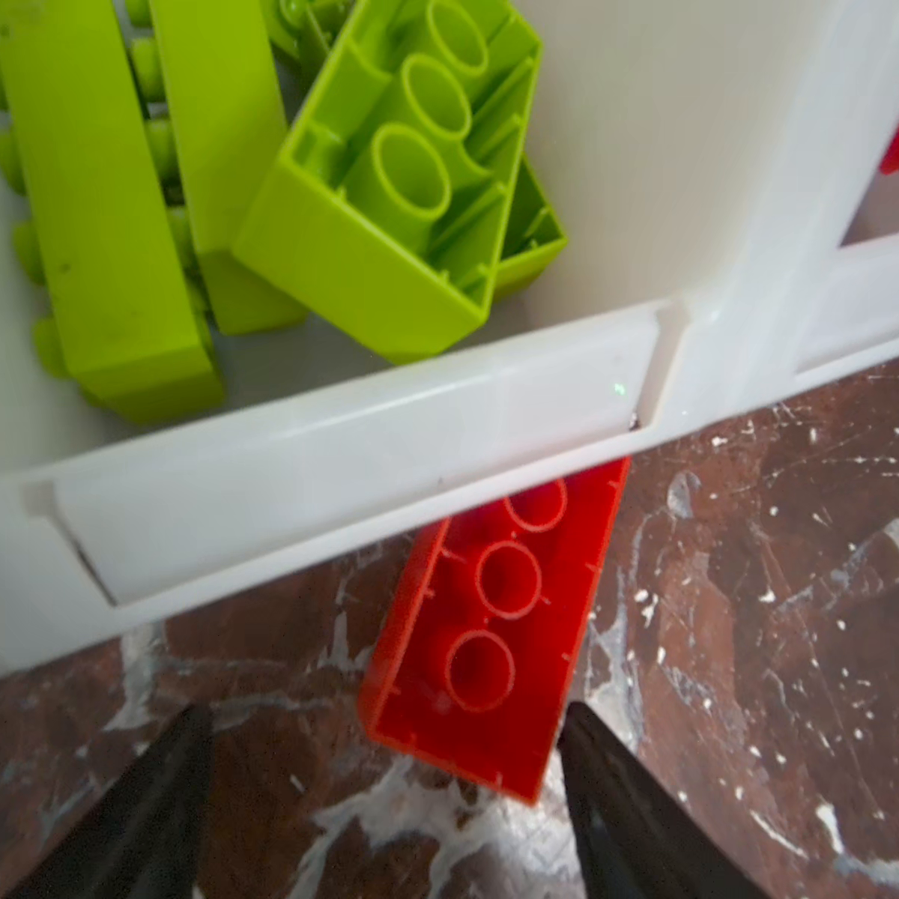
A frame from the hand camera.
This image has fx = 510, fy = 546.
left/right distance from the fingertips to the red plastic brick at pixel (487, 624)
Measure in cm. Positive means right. +2.0
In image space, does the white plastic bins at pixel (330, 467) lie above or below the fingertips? Above
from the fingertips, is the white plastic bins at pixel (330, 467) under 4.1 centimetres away No
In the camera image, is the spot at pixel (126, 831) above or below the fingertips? Below
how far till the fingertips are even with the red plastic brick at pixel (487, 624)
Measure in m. 0.009
